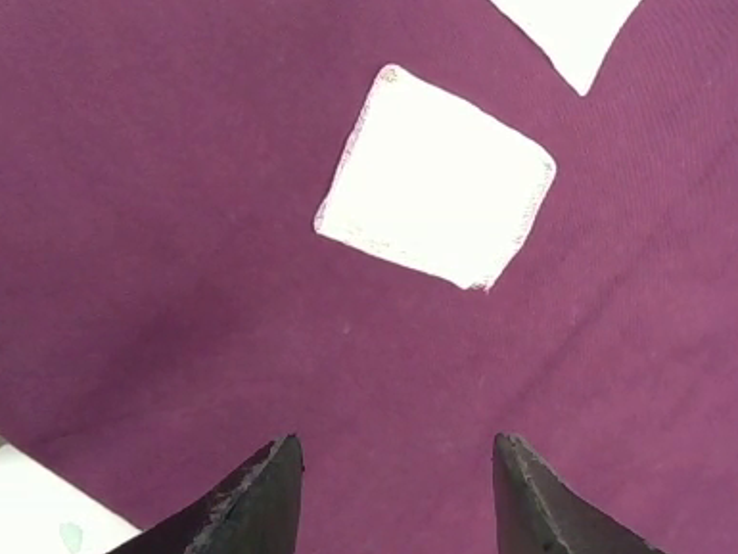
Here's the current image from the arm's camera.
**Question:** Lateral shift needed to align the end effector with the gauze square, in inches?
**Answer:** Right 0.3 inches

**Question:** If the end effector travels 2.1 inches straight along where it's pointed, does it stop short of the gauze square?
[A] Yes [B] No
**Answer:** [A]

